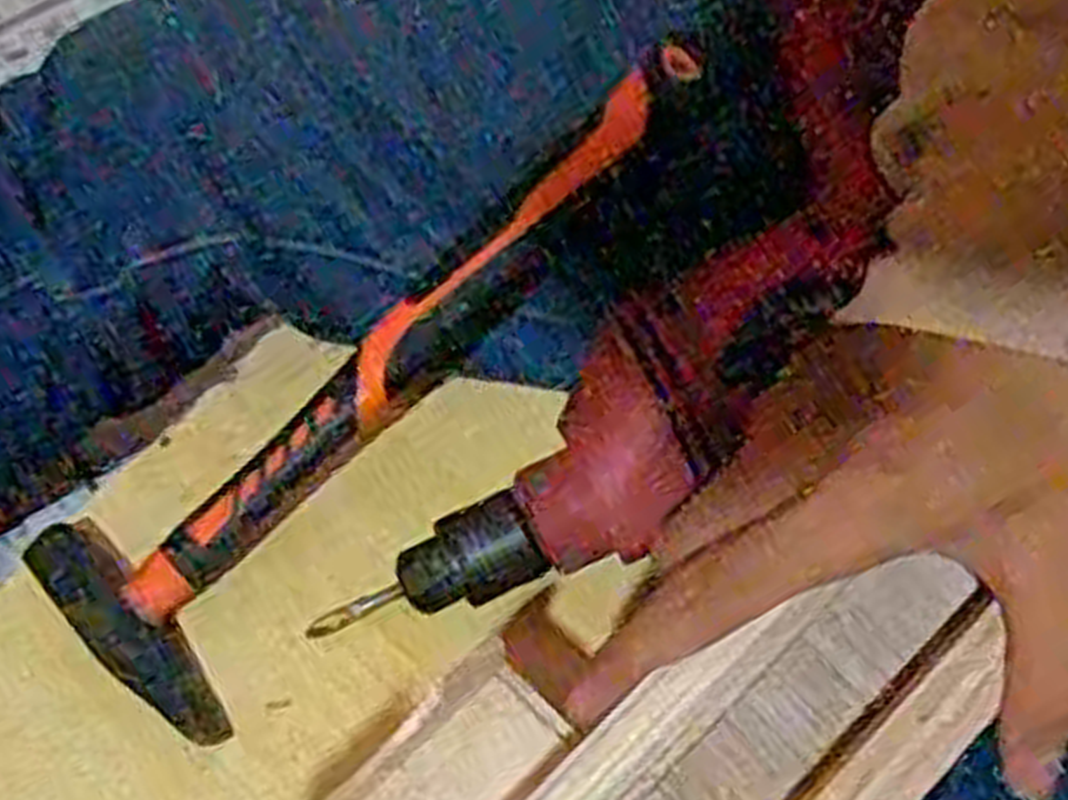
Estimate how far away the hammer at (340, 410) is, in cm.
43.2
